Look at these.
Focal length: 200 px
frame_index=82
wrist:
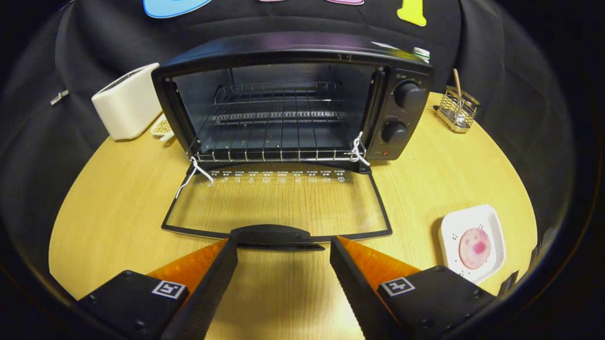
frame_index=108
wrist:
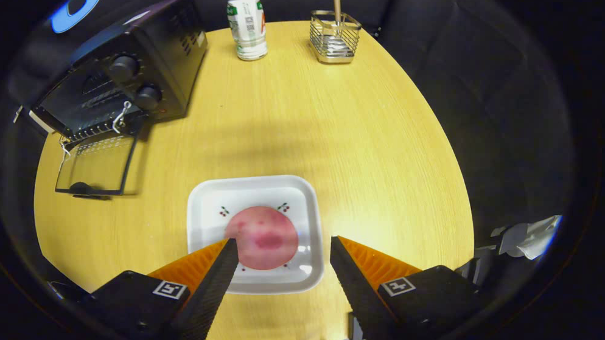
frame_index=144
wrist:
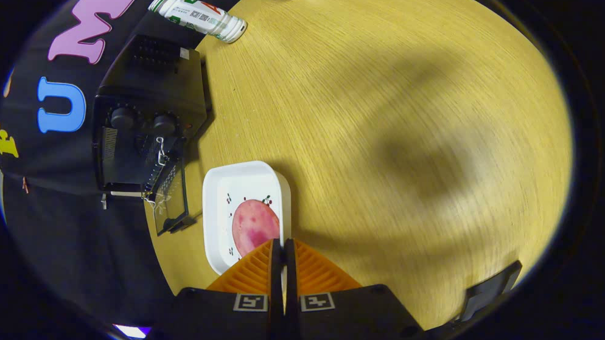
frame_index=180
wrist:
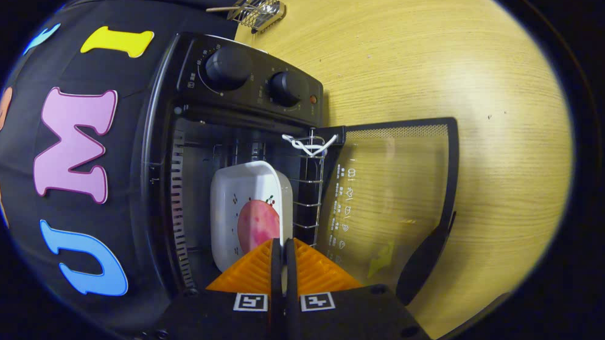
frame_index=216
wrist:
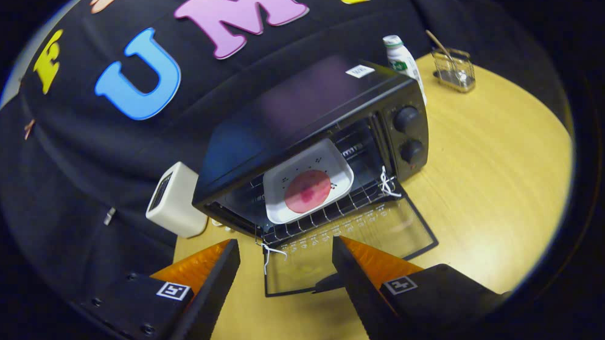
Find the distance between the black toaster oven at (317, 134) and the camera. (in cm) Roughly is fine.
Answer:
20 centimetres
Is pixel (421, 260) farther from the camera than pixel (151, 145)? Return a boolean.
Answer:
False
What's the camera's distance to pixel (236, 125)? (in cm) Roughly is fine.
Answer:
33 centimetres
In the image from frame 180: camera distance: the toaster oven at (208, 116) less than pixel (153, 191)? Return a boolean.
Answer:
False
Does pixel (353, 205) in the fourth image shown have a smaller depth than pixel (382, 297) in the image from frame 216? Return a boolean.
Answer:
False
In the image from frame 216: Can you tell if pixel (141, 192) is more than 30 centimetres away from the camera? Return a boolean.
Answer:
True
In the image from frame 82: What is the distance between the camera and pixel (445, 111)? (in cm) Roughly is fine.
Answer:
41 centimetres
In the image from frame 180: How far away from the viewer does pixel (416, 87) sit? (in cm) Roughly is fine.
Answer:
16 centimetres
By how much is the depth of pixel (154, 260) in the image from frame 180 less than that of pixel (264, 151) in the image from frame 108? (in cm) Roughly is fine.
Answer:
15 centimetres
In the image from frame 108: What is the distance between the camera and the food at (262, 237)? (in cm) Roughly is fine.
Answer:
21 centimetres
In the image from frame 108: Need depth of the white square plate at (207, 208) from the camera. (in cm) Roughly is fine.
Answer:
22 centimetres
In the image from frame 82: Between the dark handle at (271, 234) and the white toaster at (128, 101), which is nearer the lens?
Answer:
The dark handle
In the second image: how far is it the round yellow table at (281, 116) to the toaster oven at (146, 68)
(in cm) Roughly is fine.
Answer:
20 centimetres
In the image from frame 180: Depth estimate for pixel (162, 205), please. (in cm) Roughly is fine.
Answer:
11 centimetres
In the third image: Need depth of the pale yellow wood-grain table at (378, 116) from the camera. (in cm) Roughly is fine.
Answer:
15 centimetres
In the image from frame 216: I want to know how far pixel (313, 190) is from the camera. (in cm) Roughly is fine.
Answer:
29 centimetres
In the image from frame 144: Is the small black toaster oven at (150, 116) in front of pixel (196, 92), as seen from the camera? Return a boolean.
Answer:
True
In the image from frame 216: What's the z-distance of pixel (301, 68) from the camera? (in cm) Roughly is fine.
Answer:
58 centimetres
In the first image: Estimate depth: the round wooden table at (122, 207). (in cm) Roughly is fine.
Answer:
23 centimetres
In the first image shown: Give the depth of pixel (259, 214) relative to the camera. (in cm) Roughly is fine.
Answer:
25 centimetres
